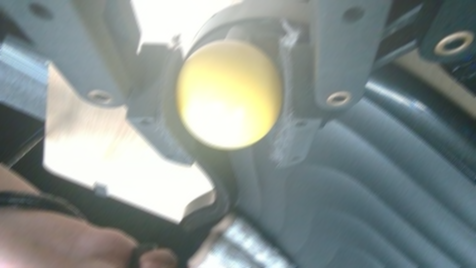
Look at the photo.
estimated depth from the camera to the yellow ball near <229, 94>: 2.8 in
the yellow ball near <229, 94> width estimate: 1.2 in
